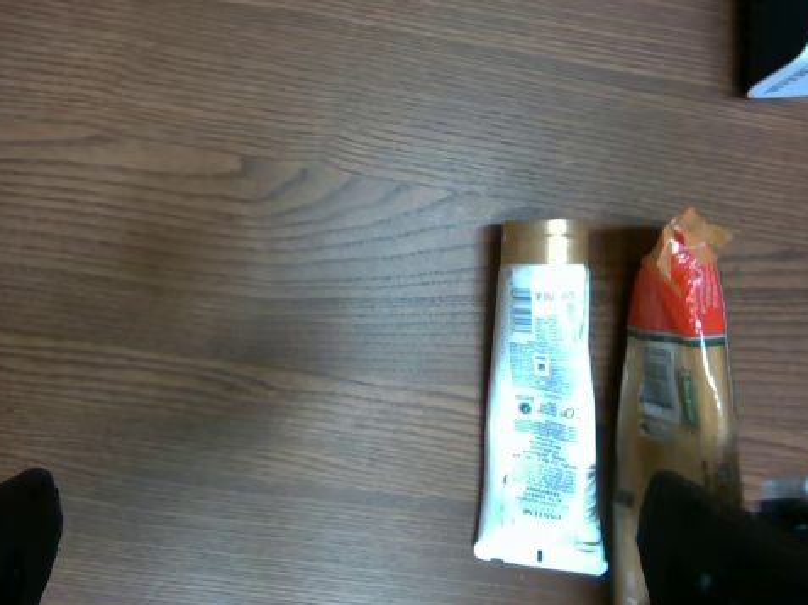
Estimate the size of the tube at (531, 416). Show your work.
Physical size ≈ 20.4 cm
Endpoints: (520, 223), (541, 566)
Size in the image = √((541 - 520)² + (566 - 223)²) = 344 px
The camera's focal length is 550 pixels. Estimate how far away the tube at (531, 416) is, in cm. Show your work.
Distance from the camera = focal length × physical size / size in the image = 550 × 20.4 / 344 = 32.6 cm
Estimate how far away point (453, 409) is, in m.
0.346
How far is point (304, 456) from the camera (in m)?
0.340
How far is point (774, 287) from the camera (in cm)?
35.9
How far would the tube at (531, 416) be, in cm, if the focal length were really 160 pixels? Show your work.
Distance from the camera = focal length × physical size / size in the image = 160 × 20.4 / 344 = 9.5 cm
